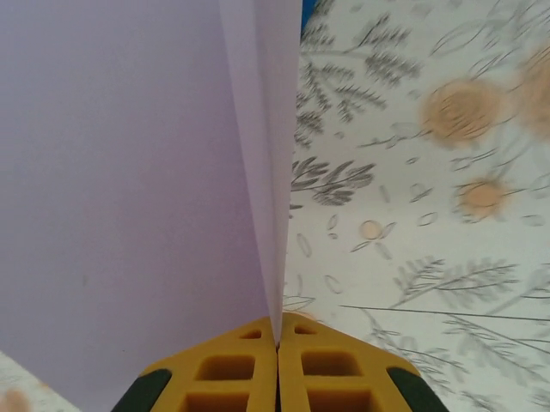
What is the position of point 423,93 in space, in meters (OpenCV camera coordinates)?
(0.069, -0.051, 0.152)

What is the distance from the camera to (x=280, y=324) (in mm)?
83

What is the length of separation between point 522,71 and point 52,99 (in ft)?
0.683

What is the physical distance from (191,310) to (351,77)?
13.9 centimetres

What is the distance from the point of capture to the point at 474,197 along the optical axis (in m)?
0.146

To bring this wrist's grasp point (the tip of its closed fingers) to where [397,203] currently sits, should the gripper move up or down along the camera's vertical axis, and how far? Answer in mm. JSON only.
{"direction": "up", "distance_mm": 36}

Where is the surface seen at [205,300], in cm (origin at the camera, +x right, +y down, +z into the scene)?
(-3.2, 4.6, 16.4)

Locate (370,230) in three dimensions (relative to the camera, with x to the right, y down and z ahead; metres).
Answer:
(0.049, 0.012, 0.165)

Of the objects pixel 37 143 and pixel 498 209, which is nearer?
pixel 498 209

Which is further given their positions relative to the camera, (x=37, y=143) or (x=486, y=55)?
(x=37, y=143)

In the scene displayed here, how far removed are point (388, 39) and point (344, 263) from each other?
0.360 feet

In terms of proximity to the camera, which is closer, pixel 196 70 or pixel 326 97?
pixel 196 70

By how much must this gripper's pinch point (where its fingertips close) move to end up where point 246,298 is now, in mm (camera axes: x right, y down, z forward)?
(-14, 9, 66)

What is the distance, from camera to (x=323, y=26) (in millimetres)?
168

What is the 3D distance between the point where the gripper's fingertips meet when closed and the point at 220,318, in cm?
7.9

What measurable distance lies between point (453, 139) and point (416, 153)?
16 millimetres

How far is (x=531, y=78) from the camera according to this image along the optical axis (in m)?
0.135

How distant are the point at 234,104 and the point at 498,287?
0.139 m

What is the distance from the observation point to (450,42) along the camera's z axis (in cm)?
14.6

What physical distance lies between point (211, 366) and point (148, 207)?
4.14 inches

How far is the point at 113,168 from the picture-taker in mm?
160

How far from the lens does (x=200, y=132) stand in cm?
14.9

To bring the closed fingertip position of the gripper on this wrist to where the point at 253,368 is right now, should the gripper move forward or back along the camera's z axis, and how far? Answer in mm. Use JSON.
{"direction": "back", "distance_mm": 23}

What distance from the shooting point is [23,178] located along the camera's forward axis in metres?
0.169

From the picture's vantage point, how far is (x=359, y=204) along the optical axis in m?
0.166
